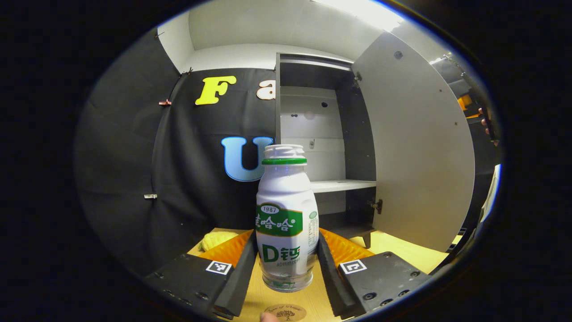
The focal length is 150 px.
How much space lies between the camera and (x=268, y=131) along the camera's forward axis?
33.11 inches

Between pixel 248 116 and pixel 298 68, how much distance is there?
0.46 metres

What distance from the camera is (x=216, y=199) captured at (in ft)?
2.41

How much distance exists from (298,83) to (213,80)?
0.65 m

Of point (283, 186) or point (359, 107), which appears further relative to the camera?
point (359, 107)

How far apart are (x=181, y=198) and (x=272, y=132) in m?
0.74

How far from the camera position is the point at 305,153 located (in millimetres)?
678

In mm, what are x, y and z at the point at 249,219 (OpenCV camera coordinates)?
(-209, 376, 759)

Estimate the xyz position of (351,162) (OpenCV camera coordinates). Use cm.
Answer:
(31.8, -0.1, 63.6)

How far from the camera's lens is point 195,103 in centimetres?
75.4

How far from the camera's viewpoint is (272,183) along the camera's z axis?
0.331 feet

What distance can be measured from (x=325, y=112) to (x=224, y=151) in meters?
0.62

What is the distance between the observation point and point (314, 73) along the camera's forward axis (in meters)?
0.54

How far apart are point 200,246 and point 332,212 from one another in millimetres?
648

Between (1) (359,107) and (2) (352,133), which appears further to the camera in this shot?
(2) (352,133)

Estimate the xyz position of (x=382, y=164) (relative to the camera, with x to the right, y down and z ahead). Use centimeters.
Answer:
(32.2, 0.6, 39.5)

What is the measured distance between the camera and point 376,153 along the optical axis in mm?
423

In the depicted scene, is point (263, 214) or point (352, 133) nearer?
point (263, 214)

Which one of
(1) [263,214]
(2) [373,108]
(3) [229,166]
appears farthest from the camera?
(3) [229,166]

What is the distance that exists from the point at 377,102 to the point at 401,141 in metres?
0.18

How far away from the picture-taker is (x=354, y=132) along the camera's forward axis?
59.0 cm

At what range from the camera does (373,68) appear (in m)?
0.34

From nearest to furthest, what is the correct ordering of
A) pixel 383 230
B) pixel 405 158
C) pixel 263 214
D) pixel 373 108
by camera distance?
1. pixel 263 214
2. pixel 405 158
3. pixel 383 230
4. pixel 373 108
